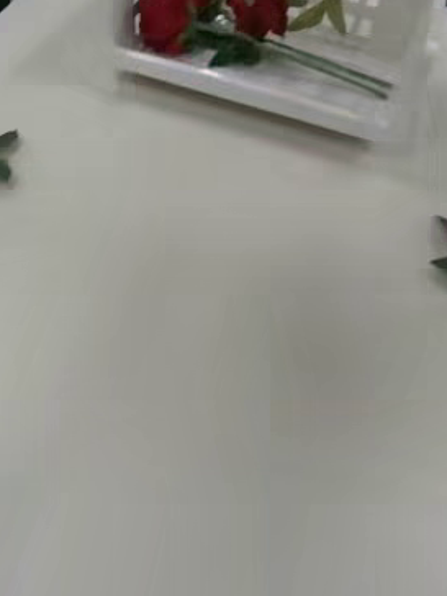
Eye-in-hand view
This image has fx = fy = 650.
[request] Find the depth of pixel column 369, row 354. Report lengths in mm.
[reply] approx. 518mm
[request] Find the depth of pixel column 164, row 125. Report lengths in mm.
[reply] approx. 696mm
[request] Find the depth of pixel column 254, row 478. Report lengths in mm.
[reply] approx. 433mm
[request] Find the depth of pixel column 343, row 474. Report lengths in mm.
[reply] approx. 443mm
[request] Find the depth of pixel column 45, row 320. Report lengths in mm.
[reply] approx. 500mm
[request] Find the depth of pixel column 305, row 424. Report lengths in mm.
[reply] approx. 466mm
